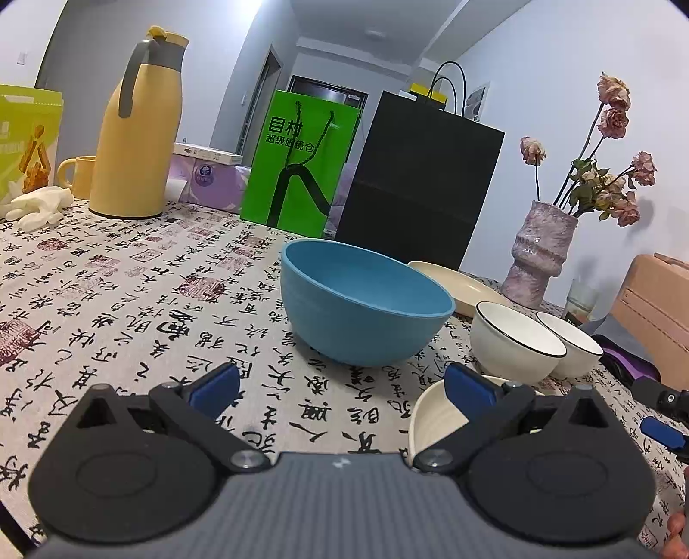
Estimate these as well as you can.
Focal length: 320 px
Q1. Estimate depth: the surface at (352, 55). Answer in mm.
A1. 3986 millimetres

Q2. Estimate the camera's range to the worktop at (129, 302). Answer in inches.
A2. 9.5 inches

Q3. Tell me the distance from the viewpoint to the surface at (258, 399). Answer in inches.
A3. 7.9 inches

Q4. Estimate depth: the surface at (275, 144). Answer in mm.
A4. 594 millimetres

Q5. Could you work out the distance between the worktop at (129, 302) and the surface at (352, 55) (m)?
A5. 5.165 metres

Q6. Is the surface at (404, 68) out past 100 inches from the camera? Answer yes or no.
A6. yes

